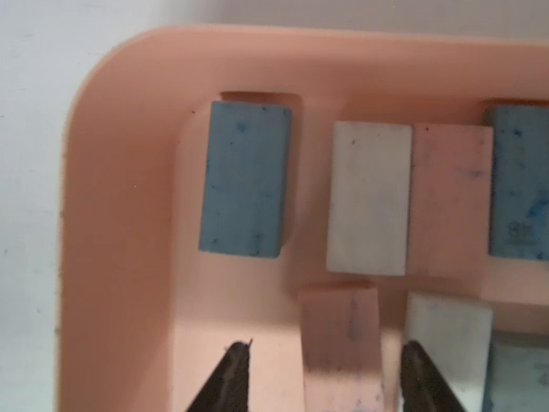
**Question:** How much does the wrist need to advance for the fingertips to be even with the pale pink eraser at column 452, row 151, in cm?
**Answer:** 3.8 cm

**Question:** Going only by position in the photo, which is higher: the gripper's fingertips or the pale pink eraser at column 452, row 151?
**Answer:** the pale pink eraser at column 452, row 151

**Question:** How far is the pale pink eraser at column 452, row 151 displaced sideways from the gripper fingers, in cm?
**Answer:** 3.9 cm to the right

